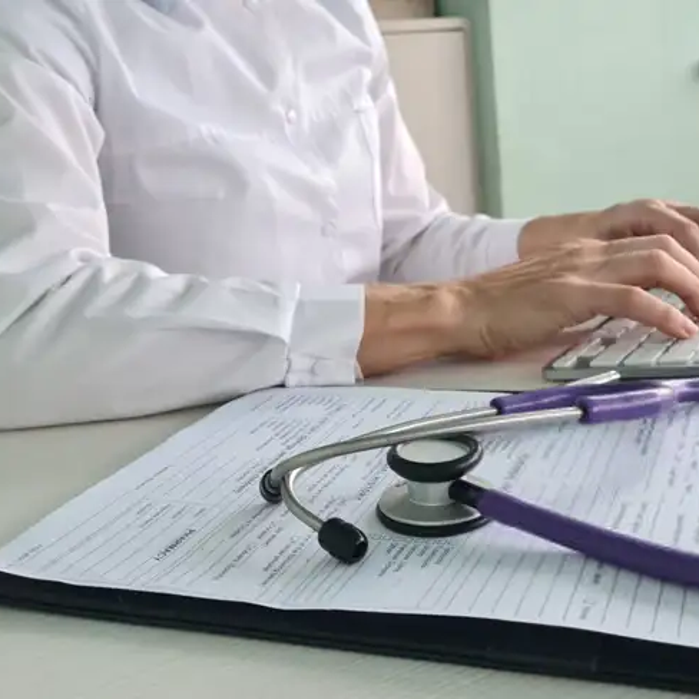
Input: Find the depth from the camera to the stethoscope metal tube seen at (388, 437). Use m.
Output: Approximately 0.67 metres.
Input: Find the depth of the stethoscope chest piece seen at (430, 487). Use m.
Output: Approximately 0.66 metres.
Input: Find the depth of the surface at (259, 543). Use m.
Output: Approximately 0.66 metres.
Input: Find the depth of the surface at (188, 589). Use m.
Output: Approximately 0.63 metres.
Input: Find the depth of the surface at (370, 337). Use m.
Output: Approximately 0.88 metres.
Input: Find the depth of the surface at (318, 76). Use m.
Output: Approximately 1.13 metres.
